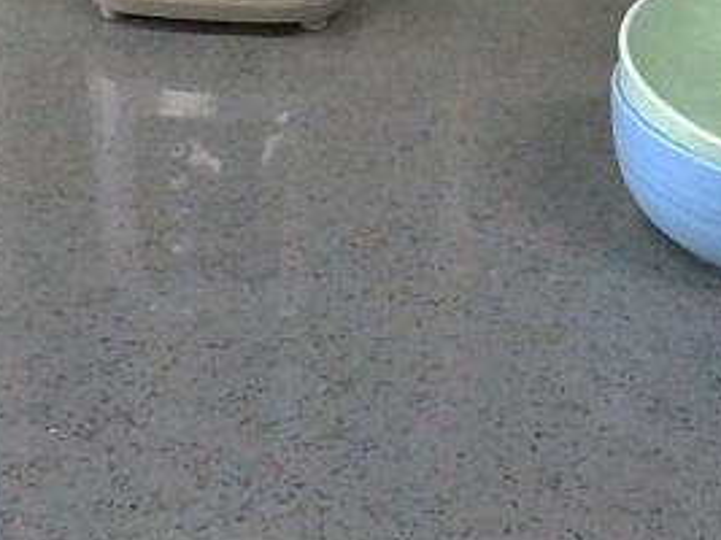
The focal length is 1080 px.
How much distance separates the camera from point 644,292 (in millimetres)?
385

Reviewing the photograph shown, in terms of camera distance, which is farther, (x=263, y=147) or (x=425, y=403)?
(x=263, y=147)

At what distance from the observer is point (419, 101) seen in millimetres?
509

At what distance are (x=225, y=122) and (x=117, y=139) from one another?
49 millimetres

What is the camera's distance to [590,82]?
0.537 metres

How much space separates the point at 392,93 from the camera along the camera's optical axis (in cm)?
51.4

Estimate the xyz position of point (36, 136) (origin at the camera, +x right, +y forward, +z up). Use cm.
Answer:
(-14.1, 46.2, 5.8)

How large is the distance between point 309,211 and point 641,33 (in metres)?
0.143

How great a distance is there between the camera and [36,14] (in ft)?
1.893

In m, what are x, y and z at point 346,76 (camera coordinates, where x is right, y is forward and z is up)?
(-0.007, 0.529, 0.095)

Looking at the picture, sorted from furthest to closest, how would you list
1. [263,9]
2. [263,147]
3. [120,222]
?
[263,9]
[263,147]
[120,222]

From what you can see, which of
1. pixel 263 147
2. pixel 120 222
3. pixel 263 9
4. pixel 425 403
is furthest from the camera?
pixel 263 9

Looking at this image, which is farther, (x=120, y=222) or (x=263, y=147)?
(x=263, y=147)

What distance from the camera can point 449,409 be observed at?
0.330 m

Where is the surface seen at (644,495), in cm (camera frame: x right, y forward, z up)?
(7.9, 30.5, -6.3)

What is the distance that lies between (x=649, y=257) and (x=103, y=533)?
0.226 meters

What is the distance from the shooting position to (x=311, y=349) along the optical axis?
1.148 ft

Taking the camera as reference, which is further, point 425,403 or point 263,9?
point 263,9

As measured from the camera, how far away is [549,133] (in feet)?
1.603

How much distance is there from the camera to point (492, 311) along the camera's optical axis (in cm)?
37.2

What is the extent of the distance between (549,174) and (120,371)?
209 millimetres

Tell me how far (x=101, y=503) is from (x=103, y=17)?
355 mm

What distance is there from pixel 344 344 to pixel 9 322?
11.1 cm
